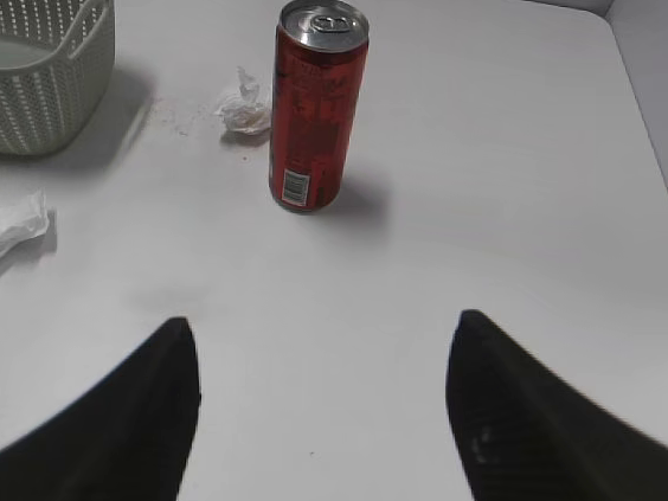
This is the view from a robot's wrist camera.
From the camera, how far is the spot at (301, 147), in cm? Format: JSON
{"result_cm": 39}

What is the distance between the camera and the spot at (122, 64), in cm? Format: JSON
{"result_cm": 51}

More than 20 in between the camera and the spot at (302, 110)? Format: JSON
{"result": false}

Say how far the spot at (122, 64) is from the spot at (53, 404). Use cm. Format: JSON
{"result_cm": 31}

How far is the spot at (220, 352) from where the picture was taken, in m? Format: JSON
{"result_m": 0.37}

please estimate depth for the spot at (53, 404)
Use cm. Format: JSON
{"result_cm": 34}

